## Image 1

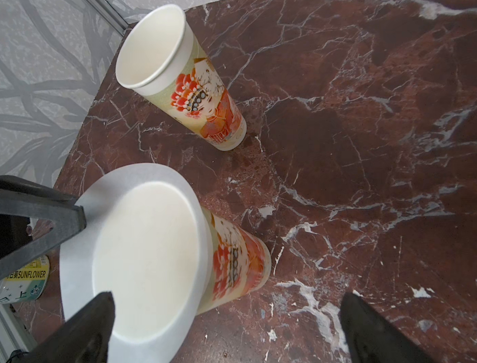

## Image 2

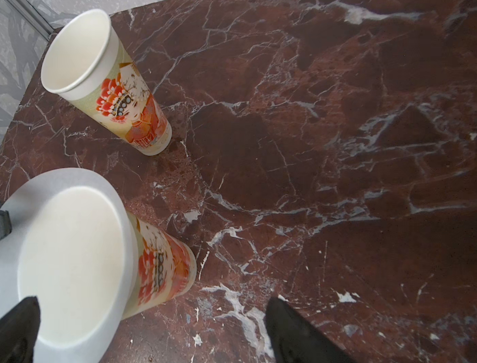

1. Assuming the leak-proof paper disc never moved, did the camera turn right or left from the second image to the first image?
left
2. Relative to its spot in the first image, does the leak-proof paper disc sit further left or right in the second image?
left
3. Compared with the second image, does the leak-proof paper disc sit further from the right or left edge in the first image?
left
